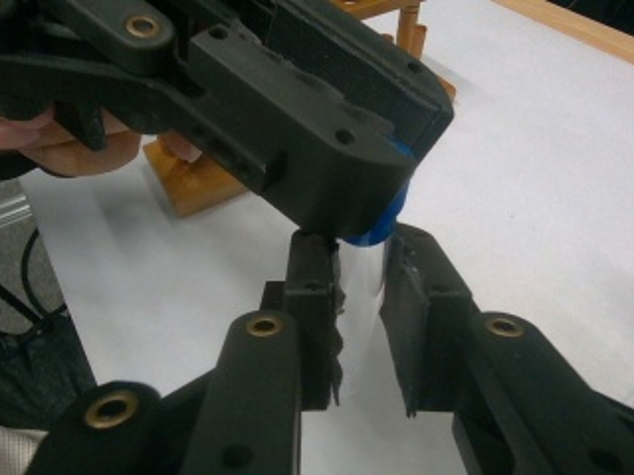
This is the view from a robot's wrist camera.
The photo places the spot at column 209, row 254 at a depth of 26.3 centimeters.
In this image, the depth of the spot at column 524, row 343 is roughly 6.6 centimeters.
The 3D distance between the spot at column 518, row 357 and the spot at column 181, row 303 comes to 20.8 centimeters.
